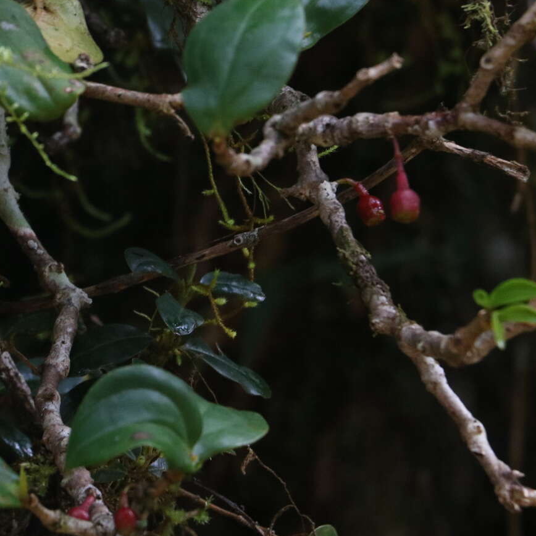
Query: What's the minimum gripper opening that fits around the hanging red fruit at (403, 193)? Answer in mm. Just the number.
Result: 9
Query: What's the end-to-end length of the hanging red fruit at (403, 193)? Answer in mm. Just the number.
Result: 29
Query: What's the camera's distance to the hanging red fruit at (403, 193)? Answer in mm. Just the number.
Result: 426
